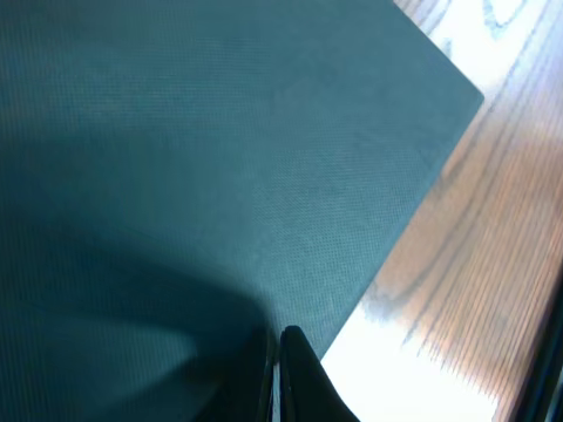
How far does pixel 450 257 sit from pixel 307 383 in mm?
238

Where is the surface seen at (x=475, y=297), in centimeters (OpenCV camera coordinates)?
(14.3, 6.3, 28.1)

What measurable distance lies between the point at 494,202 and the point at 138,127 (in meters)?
0.275

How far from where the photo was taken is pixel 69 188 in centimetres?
10.0

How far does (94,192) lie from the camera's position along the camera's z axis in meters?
0.102

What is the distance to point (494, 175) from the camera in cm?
29.4

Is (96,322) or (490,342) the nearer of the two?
(96,322)

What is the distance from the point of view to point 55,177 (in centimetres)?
9.9

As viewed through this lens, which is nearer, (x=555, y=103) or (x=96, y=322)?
(x=96, y=322)

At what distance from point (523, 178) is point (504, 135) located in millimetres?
40

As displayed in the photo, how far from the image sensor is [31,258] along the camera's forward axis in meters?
0.096

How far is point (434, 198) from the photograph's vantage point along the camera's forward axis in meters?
0.266

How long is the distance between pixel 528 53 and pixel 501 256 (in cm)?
17.1

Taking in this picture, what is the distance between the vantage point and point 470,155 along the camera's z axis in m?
0.284

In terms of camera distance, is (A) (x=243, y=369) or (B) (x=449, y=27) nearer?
(A) (x=243, y=369)

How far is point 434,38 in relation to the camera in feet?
0.894

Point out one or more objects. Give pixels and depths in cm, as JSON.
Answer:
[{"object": "lid", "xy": [190, 154], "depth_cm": 11.4}]

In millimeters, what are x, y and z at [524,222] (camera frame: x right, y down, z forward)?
(196, 9, 308)
